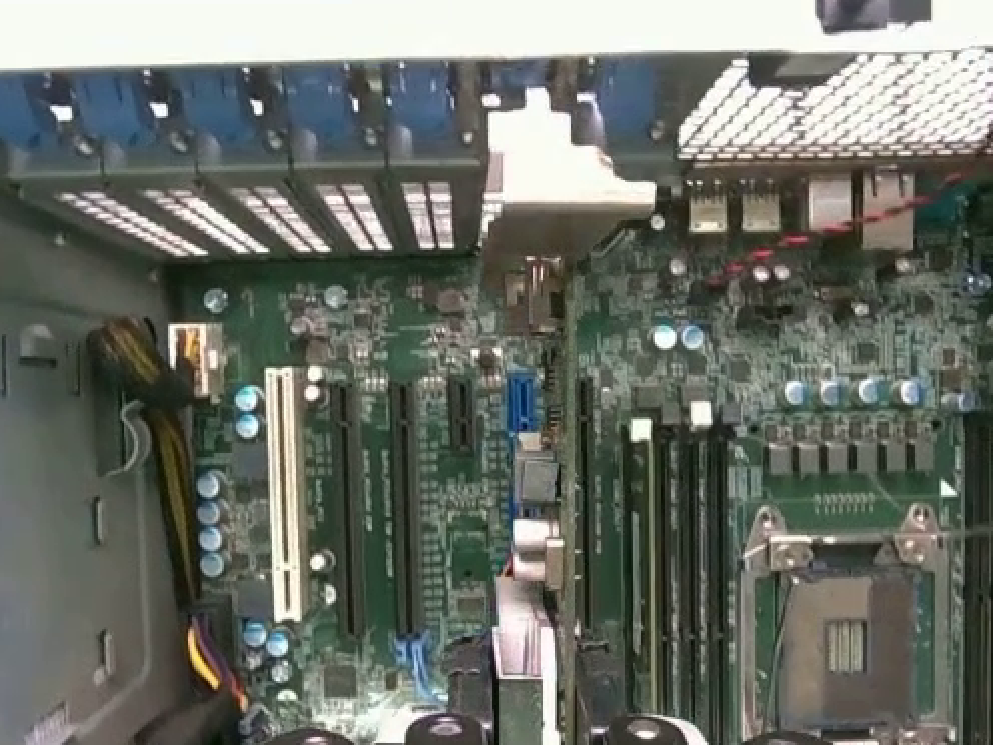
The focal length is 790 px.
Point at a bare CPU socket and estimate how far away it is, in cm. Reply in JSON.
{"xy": [841, 639], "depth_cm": 28.1}
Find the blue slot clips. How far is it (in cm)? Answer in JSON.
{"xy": [241, 111], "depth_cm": 15.5}
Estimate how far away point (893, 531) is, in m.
0.278
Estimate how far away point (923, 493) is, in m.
0.281
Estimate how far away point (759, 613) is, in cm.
28.1
